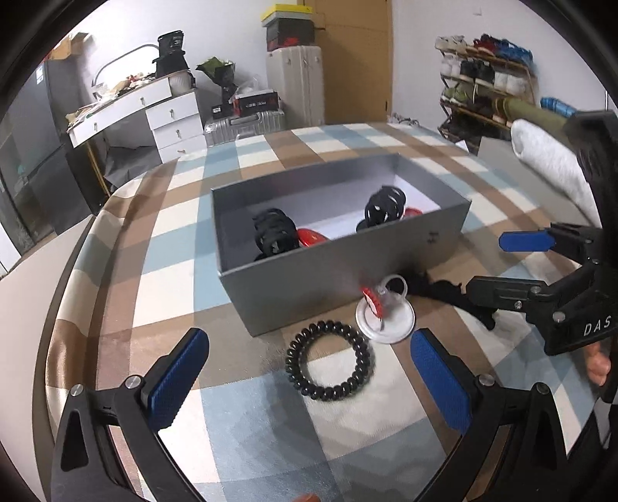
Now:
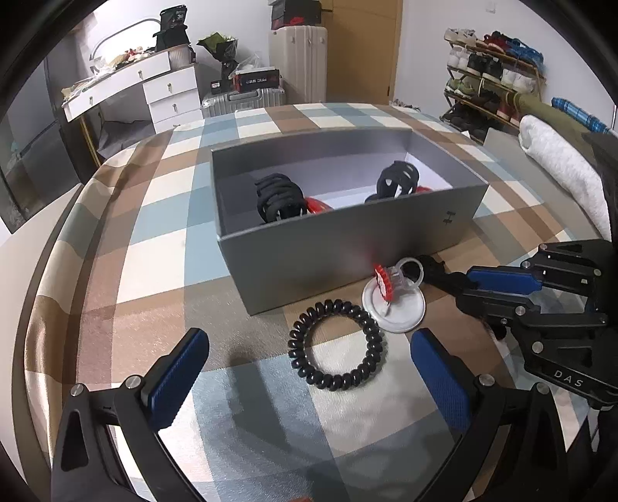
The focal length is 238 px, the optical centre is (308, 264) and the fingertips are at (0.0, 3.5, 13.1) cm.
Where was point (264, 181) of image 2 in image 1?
[261, 215]
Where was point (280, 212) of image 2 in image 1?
[276, 243]
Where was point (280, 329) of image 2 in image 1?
[279, 348]
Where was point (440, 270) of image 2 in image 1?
[425, 283]
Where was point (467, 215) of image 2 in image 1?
[452, 233]
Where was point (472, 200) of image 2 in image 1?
[456, 218]
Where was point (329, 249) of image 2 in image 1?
[322, 276]
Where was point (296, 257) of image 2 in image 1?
[289, 286]
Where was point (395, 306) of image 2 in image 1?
[387, 321]
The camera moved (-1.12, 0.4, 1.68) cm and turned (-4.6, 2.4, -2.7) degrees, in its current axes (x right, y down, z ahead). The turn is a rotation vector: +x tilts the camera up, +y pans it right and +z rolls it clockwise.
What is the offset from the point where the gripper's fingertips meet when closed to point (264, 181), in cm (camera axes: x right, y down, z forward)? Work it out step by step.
Match in image 1: (261, 215)
Lens distortion: too large to triangulate
Estimated depth: about 14.9 cm
Right of the camera: about -2.9 cm
Down from the camera: about -5.5 cm
From the fingertips = (right, down, depth) - fingertips = (-2.9, -5.5, 14.9) - (0.0, 3.5, 13.1) = (-2.9, -9.0, 1.8) cm
Between the fingers? no
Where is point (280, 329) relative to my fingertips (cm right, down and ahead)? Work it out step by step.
Match in image 1: (279, 348)
Lens distortion: small
Corrected for the turn = (279, 348) rotated by (4.6, -2.4, 2.7) degrees = (266, 326)
Shift in x = 266 - 280 = -14 px
Pixels from centre = 266 - 308 = -42 px
Depth = (focal length * move right - pixels from centre * move ahead) / shift = (238 * (-1.12) - (-42) * 1.68) / (-14) = (-266.56 - (-70.56)) / (-14) = -196 / (-14) = 14.0 cm
Right of the camera: about -1.7 cm
Down from the camera: about 4.0 cm
From the fingertips = (right, down, depth) - fingertips = (-1.7, 4.0, 14.0) - (0.0, 3.5, 13.1) = (-1.7, 0.5, 0.9) cm
Between the fingers? maybe
